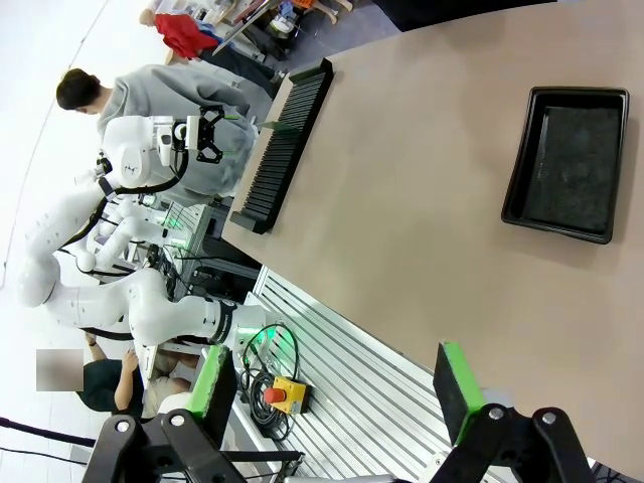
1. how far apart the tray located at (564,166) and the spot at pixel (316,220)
About 48.8 centimeters.
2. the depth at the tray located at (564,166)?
About 34.9 centimeters.
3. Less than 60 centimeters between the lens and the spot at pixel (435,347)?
Yep.
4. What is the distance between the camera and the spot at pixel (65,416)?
About 234.5 centimeters.
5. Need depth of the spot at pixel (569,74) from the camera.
About 36.5 centimeters.
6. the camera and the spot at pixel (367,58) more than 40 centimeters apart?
Yep.
